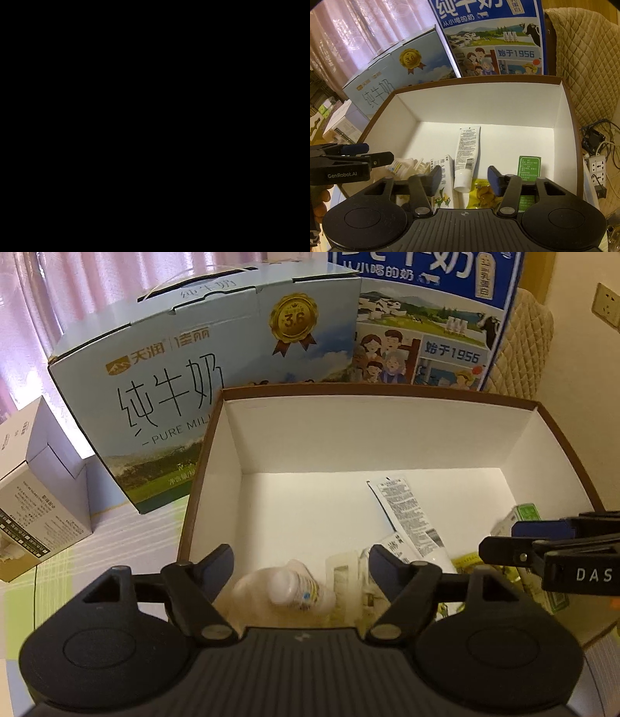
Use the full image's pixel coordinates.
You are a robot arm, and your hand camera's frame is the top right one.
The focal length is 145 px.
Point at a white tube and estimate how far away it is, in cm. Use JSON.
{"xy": [467, 151], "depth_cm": 27.0}
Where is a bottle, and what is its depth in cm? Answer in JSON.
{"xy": [397, 165], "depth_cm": 24.6}
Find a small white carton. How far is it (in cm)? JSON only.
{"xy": [445, 174], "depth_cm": 23.5}
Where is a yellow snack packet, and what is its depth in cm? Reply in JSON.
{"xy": [484, 191], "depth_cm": 20.7}
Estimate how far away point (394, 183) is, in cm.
8.2
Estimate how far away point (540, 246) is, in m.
0.03
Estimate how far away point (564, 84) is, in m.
0.15
